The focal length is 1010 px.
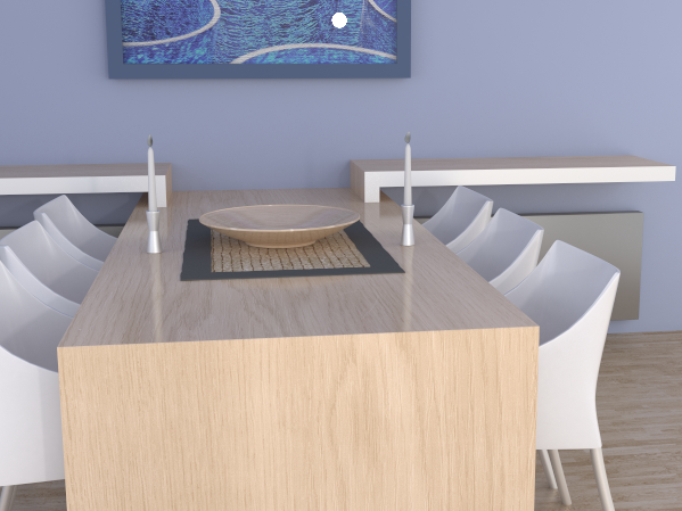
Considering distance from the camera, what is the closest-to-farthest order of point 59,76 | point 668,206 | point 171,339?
point 171,339 → point 59,76 → point 668,206

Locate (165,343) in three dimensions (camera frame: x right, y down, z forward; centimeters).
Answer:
(-36, 18, 208)

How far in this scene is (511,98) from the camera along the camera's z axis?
4433 millimetres

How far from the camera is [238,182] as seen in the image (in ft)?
14.3

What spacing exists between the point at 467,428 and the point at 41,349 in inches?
45.4

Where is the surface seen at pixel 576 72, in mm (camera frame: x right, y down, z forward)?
(1050, -817, 4446)

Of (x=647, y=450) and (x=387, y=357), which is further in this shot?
(x=647, y=450)

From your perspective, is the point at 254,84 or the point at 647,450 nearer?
the point at 647,450

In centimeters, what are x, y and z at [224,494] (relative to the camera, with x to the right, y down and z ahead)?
(-24, 50, 216)

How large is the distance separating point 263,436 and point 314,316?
11.5 inches

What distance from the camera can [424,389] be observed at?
216 centimetres

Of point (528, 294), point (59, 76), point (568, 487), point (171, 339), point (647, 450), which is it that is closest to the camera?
point (171, 339)

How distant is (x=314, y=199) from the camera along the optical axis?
407 centimetres

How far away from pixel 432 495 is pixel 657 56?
294 centimetres

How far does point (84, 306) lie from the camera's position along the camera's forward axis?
93.6 inches

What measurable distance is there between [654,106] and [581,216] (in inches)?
24.0

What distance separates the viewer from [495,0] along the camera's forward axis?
14.2ft

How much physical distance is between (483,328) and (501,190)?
2.44m

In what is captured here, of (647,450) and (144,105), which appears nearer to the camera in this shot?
(647,450)

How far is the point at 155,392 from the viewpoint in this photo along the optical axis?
2094 mm

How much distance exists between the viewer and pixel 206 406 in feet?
6.93

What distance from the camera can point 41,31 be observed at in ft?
13.6

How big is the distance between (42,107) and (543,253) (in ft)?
7.35
